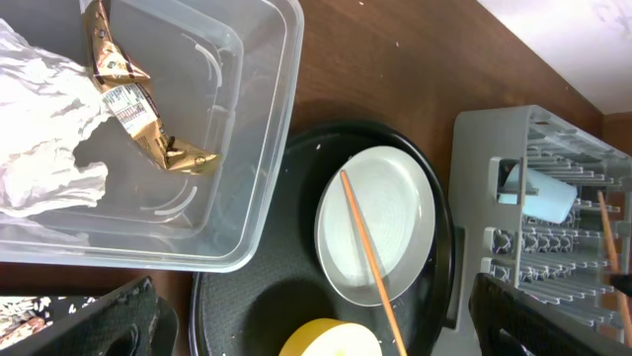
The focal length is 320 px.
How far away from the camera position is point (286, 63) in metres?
0.218

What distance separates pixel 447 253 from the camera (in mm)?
455

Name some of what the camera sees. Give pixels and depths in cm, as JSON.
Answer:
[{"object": "gold-brown wrapper", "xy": [133, 99], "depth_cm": 21.7}, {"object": "white napkin", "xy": [40, 138], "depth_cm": 19.7}]

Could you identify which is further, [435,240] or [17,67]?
[435,240]

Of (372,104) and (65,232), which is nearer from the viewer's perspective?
(65,232)

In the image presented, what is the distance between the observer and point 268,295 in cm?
32.1

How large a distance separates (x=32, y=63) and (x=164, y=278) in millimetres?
178

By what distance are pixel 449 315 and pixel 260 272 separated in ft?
0.967

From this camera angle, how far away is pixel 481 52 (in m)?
0.533

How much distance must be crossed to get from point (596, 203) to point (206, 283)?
0.766 meters

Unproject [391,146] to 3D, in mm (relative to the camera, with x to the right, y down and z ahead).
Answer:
(89, -38, 382)

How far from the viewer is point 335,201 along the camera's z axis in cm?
36.1

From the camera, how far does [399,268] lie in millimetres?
416

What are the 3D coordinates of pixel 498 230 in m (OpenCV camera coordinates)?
(0.243, 0.070, 0.426)

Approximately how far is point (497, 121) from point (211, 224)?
403 mm

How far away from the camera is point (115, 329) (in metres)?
0.076

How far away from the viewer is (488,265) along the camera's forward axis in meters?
0.425

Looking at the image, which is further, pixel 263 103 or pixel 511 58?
pixel 511 58
